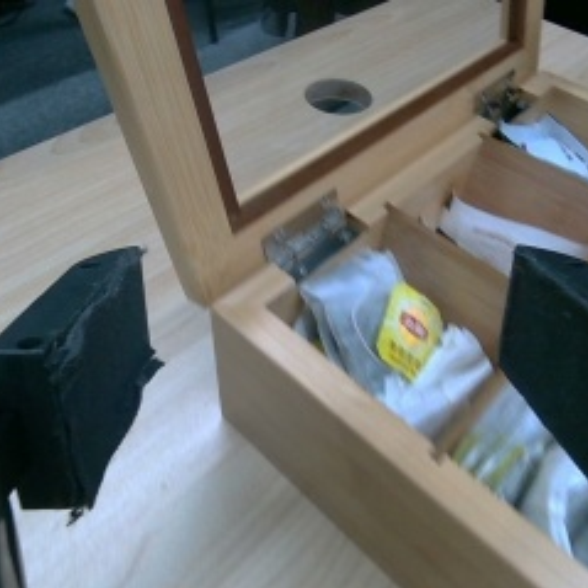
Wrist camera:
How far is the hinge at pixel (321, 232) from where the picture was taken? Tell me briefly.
Approximately 7.6 inches.

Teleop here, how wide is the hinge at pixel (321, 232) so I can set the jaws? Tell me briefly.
Just about 0.7 inches.

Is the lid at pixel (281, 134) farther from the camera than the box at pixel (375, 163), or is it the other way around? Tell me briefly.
The lid is further away.

